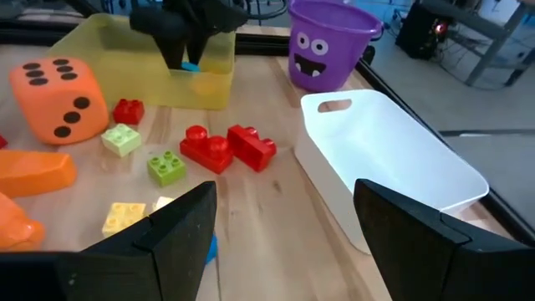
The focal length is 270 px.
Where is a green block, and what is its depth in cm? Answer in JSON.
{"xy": [165, 166], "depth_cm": 30.8}
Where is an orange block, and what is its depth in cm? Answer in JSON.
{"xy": [36, 172], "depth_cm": 26.6}
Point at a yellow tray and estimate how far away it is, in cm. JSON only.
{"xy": [119, 51], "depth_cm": 52.1}
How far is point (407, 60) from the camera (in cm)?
315.9
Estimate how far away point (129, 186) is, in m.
0.307
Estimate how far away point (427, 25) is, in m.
3.109
